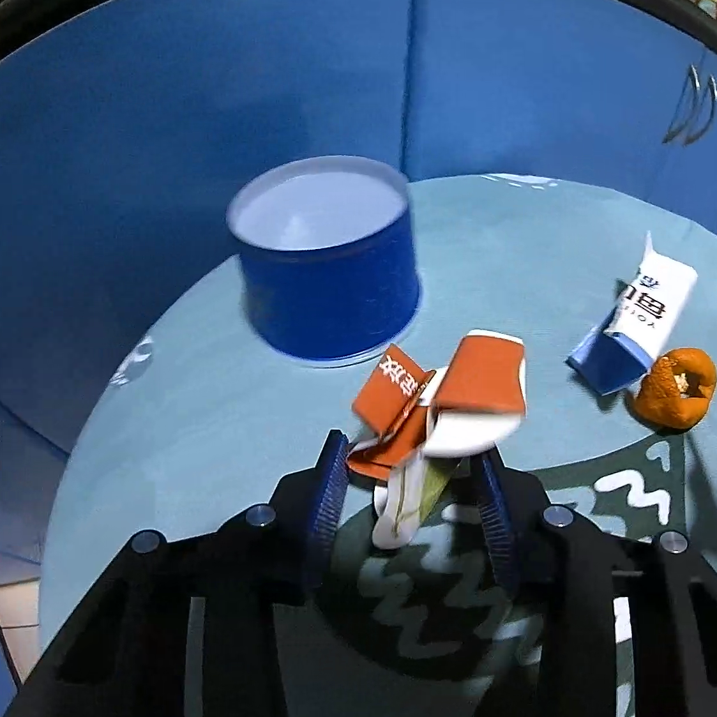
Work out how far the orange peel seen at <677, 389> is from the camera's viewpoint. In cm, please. Roughly 13.1 cm.
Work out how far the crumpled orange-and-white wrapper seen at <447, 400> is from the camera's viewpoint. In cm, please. Roughly 9.9 cm.
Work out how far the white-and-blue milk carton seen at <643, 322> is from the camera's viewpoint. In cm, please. Roughly 13.8 cm.
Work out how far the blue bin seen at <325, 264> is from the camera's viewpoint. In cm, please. Roughly 12.3 cm.
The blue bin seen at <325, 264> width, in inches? Just about 2.6 in.
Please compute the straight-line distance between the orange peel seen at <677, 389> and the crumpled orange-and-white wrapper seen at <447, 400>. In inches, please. Somewhere around 4.0 in.
